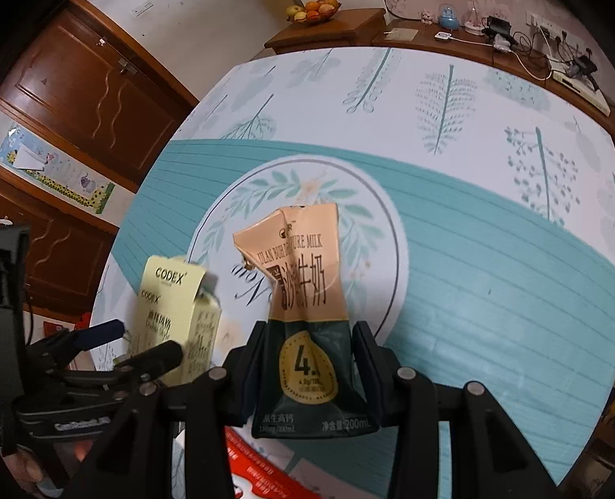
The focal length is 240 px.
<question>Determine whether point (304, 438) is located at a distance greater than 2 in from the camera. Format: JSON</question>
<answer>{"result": true}</answer>
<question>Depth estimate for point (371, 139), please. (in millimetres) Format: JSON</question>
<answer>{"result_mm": 186}</answer>
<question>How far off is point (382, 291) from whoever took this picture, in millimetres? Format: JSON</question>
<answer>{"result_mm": 144}</answer>
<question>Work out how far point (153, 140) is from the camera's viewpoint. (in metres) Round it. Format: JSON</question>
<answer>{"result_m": 1.55}</answer>
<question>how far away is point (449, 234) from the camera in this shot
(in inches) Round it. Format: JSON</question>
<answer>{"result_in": 5}</answer>
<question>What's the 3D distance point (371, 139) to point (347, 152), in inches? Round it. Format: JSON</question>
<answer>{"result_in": 1}</answer>
